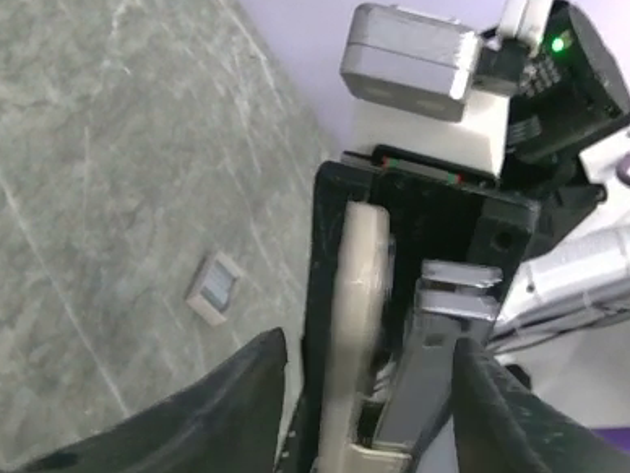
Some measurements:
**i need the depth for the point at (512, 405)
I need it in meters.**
Somewhere near 0.094 meters.

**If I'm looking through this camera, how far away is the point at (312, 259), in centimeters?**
Close to 24.5 centimeters.

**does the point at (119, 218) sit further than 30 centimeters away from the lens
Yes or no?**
yes

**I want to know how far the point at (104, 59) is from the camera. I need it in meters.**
About 0.512 meters from the camera.

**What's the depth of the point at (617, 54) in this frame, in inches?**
Somewhere near 27.6 inches.

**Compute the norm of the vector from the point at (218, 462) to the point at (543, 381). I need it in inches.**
About 43.7 inches apart.

